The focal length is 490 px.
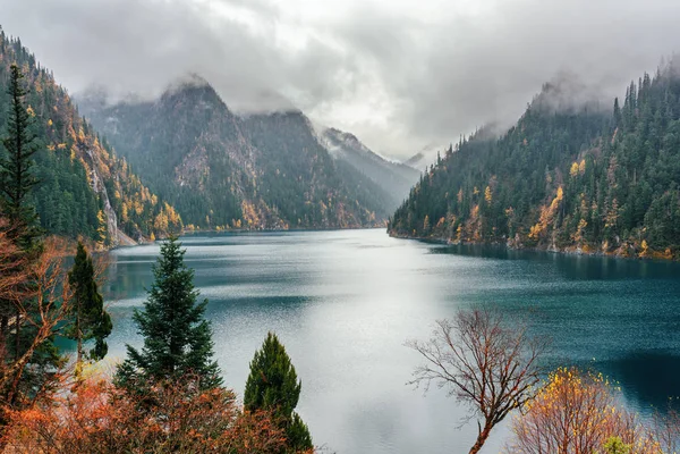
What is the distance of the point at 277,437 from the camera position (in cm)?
2477

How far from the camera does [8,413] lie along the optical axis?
2309cm

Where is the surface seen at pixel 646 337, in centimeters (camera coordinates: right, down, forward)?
(3854, 1389, 6131)

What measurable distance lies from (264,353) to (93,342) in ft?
129

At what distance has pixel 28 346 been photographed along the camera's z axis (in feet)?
108

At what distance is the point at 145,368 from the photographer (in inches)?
1179

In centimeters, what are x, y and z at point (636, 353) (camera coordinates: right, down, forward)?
(3356, 1431, 5522)

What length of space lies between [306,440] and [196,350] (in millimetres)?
8899

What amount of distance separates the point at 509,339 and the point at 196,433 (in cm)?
2629

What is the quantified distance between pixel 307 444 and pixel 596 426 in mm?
15494

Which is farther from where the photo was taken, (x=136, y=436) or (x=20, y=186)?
(x=20, y=186)

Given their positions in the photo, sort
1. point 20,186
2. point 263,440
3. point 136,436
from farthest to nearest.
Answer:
point 20,186
point 263,440
point 136,436

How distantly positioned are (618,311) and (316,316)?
47.5 metres

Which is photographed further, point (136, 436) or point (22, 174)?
point (22, 174)

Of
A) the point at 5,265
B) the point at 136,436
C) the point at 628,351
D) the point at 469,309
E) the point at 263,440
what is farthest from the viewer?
the point at 469,309

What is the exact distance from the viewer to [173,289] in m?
30.9

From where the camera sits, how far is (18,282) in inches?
1106

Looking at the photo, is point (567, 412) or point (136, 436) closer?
point (136, 436)

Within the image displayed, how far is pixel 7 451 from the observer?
2511 cm

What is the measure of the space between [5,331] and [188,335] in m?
11.8

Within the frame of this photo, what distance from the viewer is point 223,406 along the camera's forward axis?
22953 millimetres

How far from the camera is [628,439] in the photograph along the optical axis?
2377 centimetres

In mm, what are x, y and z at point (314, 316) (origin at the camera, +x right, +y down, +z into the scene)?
(-4049, 14127, 77438)
